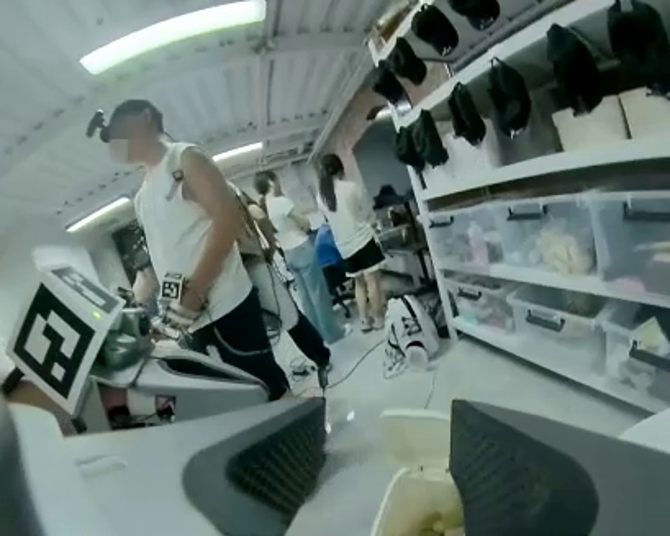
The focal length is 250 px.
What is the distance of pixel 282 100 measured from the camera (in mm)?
3147

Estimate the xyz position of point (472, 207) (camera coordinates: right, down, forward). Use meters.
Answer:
(0.579, -0.270, 0.931)

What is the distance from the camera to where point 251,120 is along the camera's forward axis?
136.13 inches

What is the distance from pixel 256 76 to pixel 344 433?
3387mm

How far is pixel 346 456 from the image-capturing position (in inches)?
39.23

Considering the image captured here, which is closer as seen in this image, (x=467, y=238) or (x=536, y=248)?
(x=536, y=248)

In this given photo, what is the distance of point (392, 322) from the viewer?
1.483 meters

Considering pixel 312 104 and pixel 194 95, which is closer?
pixel 194 95

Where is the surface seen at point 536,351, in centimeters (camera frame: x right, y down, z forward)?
(93.4, 40.0, 87.6)

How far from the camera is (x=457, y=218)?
1.030m

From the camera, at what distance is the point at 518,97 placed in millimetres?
549

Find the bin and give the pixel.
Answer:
[415,530]

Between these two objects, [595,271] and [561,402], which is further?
[561,402]

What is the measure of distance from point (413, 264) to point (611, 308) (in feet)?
7.170

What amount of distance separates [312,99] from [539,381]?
4148 mm

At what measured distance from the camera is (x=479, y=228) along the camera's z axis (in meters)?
0.961

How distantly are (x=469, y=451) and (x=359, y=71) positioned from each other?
121.24 inches

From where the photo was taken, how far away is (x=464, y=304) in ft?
4.374
